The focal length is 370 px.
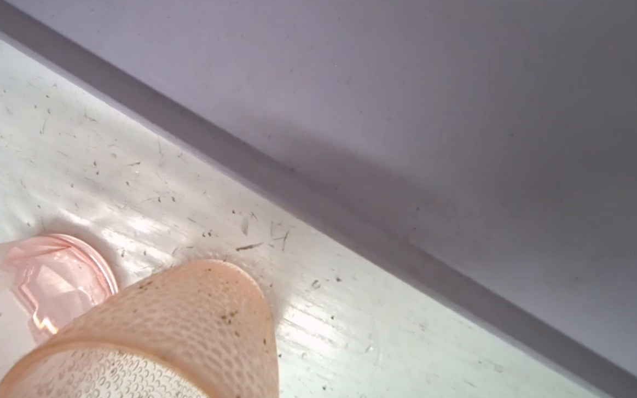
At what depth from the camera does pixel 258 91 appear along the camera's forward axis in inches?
5.16

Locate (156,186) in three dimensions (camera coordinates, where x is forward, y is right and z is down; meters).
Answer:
(0.144, -0.067, -0.005)

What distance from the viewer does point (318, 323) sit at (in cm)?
15.6

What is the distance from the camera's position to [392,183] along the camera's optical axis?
0.452ft

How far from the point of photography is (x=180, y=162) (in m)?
0.142

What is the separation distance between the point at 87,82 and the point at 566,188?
6.69 inches

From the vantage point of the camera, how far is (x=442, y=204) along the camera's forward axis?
0.459ft

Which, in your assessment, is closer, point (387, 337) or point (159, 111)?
point (159, 111)

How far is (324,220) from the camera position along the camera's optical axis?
0.134m

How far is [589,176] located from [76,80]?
0.577 feet

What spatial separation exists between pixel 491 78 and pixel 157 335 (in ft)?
0.404

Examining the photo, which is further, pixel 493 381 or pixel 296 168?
pixel 493 381

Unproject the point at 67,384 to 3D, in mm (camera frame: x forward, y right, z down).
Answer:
(105, -81, 56)

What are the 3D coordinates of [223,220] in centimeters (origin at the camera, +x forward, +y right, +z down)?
(14.7, -4.0, 0.8)

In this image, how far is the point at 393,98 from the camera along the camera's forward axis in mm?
132

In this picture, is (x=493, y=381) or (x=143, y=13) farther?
(x=493, y=381)

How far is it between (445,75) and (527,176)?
0.141ft

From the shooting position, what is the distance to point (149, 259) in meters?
0.152

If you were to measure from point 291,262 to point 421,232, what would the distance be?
0.051 meters

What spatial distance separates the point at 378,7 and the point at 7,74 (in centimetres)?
14.4

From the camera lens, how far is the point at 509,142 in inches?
5.31
